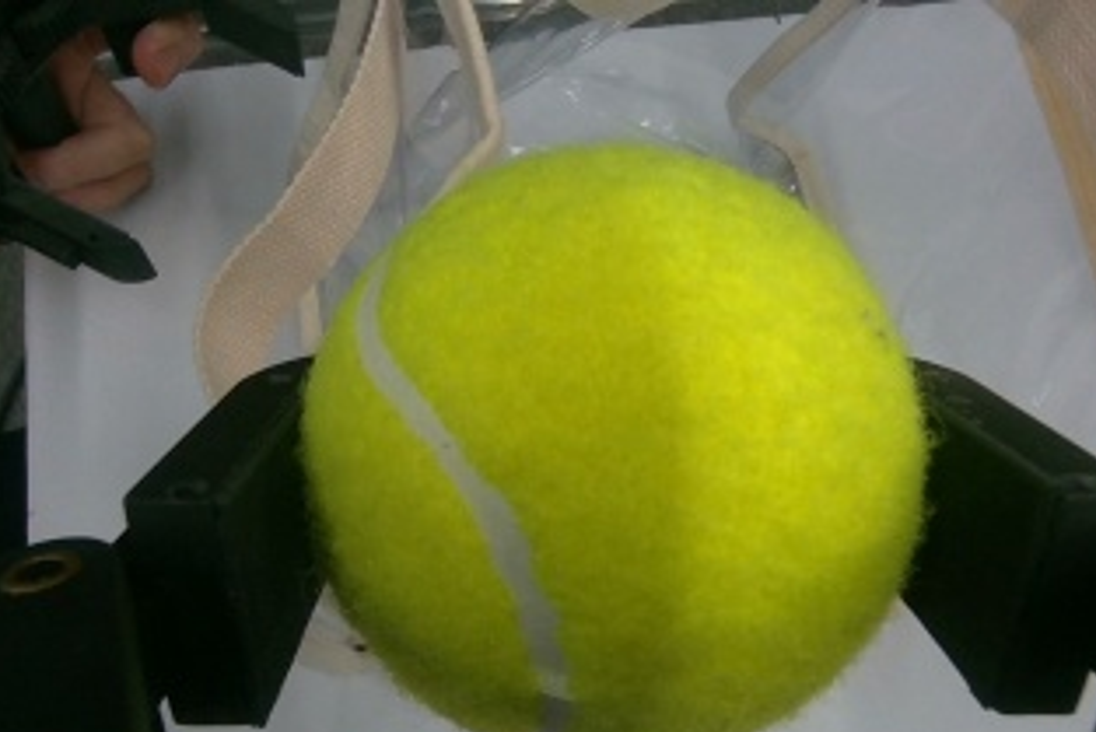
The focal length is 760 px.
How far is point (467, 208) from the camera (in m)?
0.08
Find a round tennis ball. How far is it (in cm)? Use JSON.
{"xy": [611, 432], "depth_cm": 6.8}
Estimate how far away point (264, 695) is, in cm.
7.8
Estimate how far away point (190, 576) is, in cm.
7.1
